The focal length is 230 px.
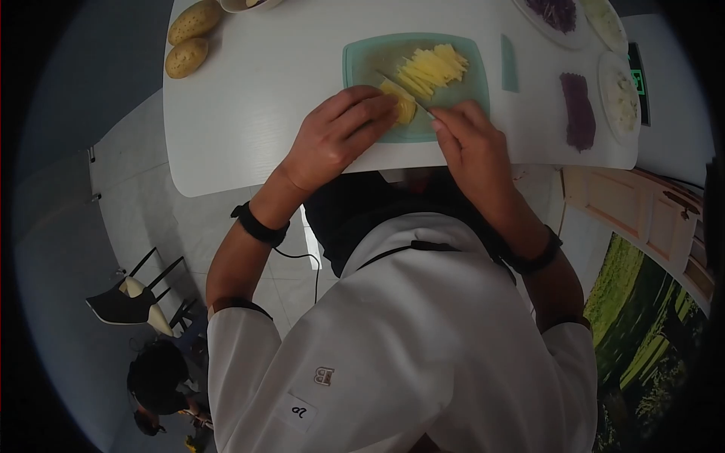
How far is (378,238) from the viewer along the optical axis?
1.238 ft

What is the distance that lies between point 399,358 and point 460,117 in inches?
9.76

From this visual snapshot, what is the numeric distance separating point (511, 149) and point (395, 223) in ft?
0.720

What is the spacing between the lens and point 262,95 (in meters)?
1.880

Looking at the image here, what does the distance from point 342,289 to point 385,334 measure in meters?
0.118

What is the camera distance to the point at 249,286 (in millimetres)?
300

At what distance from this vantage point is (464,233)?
0.349 metres

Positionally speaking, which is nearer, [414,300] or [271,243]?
[414,300]

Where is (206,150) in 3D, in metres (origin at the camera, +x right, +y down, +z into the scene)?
(-1.181, -0.484, 1.352)

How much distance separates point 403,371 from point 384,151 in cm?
24.6

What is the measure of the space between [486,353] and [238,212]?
32.1 cm

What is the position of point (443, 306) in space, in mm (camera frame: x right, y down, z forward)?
(75, 89, 210)

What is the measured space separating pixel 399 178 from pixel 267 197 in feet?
2.925

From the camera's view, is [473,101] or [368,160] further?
[368,160]

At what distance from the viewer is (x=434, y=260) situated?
0.263m

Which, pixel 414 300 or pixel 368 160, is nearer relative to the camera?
pixel 414 300

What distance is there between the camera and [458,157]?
232 millimetres

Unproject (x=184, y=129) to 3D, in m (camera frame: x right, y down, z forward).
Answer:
(-1.307, -0.620, 1.191)

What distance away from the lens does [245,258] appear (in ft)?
0.898

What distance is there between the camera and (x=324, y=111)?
0.215 meters

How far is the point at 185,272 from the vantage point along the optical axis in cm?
125.4
